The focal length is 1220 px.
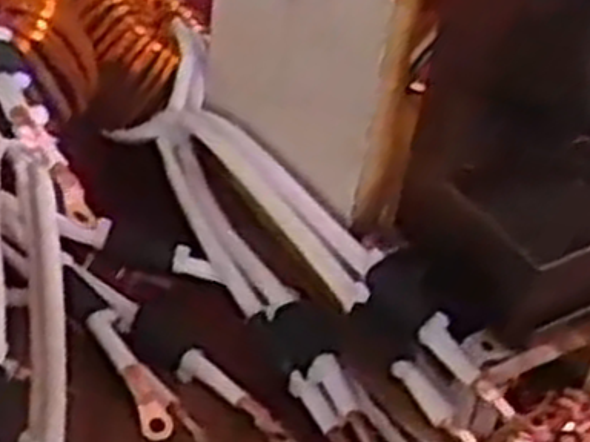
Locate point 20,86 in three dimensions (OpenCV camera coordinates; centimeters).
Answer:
(-10.0, -4.9, 43.7)

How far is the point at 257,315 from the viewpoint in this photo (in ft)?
1.70

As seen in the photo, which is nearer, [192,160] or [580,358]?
[580,358]

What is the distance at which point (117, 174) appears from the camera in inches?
22.83

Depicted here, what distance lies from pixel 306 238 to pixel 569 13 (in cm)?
14.3

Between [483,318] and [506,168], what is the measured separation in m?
0.06

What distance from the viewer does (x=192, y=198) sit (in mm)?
565

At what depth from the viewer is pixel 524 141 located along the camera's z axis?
0.47 m

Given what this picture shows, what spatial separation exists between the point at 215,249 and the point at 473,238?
120 millimetres

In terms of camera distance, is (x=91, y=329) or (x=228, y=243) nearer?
(x=91, y=329)

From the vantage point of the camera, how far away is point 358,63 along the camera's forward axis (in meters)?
0.51

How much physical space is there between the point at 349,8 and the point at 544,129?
0.09 metres

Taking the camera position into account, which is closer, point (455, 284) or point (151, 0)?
point (455, 284)

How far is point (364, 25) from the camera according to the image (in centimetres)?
49.5

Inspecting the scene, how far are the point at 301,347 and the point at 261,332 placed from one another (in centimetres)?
2.6

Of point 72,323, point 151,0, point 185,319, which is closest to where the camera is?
point 72,323

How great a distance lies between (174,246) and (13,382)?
3.97 inches

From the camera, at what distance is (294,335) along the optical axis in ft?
1.64

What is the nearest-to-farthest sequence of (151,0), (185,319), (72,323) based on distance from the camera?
(72,323) → (185,319) → (151,0)

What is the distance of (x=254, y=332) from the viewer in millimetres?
520

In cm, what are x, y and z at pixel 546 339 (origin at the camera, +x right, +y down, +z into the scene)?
(9.8, 4.7, 48.5)

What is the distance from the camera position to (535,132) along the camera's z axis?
465 millimetres

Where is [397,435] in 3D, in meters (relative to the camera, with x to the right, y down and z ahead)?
(0.041, 0.087, 0.497)
